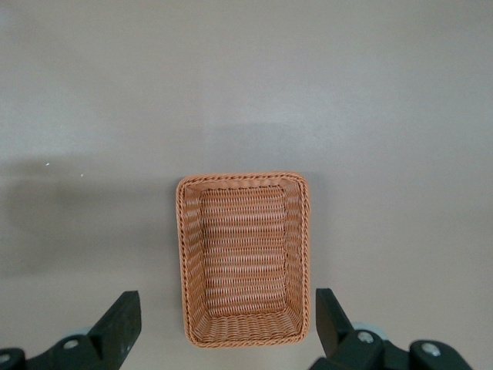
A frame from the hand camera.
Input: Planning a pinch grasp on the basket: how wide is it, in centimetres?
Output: Around 24.1 cm, I'd say.
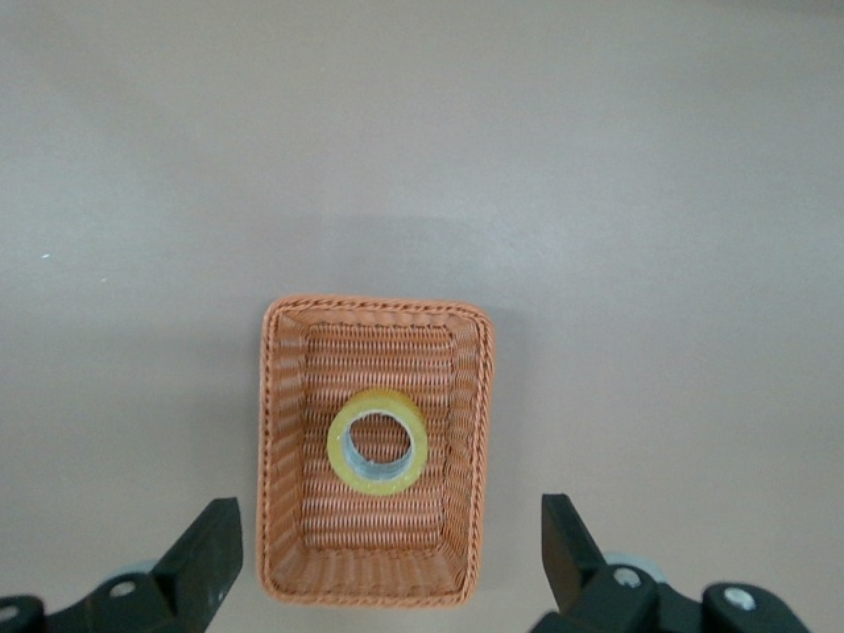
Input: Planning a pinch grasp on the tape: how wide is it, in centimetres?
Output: Around 10.9 cm, I'd say.
